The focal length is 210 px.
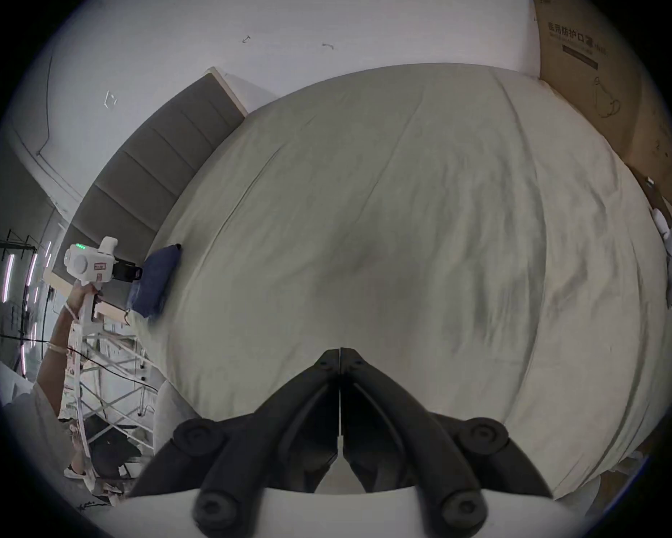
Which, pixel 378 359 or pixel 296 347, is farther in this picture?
pixel 296 347

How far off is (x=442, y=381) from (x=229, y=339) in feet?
0.83

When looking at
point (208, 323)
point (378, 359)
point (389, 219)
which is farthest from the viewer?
point (208, 323)

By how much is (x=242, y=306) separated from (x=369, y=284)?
172 millimetres

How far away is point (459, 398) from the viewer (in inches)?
5.14

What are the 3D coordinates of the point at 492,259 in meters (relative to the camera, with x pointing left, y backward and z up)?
(-0.157, -0.167, 0.009)

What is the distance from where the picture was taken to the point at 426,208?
8.58 inches

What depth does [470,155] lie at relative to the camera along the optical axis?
22.8 cm

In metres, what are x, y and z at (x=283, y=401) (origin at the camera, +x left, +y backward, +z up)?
(0.019, -0.064, -0.049)

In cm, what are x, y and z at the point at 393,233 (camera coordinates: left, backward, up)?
(-6.4, -22.0, 4.0)

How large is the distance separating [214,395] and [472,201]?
41.0 cm

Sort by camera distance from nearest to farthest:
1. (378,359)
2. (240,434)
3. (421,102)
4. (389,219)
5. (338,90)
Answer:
(240,434)
(378,359)
(389,219)
(421,102)
(338,90)

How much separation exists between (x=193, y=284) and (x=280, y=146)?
0.37m

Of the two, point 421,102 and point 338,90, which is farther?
point 338,90

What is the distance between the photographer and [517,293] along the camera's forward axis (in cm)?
14.4

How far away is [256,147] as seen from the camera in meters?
0.49

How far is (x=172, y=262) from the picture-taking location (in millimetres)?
383

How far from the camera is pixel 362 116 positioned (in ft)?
1.22

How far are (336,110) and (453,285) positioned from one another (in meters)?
0.51

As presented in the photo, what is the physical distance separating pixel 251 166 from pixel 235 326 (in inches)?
15.15

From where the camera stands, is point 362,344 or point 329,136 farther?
point 329,136

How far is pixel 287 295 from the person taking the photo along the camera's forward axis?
236 millimetres

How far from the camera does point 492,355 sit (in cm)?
13.4
